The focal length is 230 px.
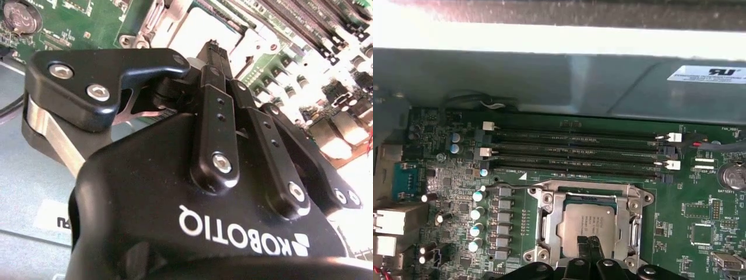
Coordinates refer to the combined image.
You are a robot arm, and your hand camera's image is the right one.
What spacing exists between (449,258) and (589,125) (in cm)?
16.2

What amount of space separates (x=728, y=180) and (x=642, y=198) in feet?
0.227

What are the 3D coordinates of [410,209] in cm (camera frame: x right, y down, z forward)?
(-11.4, 5.1, 17.5)

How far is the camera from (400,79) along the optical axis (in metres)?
0.125

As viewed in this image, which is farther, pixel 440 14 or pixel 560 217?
pixel 560 217

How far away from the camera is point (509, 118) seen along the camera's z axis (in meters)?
0.192

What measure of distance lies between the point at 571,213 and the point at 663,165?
0.082m

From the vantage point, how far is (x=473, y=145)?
0.630 feet

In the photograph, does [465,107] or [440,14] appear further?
[465,107]

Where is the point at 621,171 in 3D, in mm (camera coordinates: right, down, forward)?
(49, 22, 185)

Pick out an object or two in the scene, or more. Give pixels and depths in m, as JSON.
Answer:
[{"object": "small silvery square cpu", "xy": [591, 225], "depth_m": 0.180}, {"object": "silvery metal-frame cpu cover", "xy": [547, 217], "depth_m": 0.182}]

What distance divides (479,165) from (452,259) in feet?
0.271

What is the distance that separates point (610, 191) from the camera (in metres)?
0.186

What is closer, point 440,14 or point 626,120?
point 440,14

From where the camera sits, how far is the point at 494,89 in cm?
14.0

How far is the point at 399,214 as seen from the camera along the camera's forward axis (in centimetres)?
16.8

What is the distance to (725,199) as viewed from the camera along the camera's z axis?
0.184m

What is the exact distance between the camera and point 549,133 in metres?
0.189
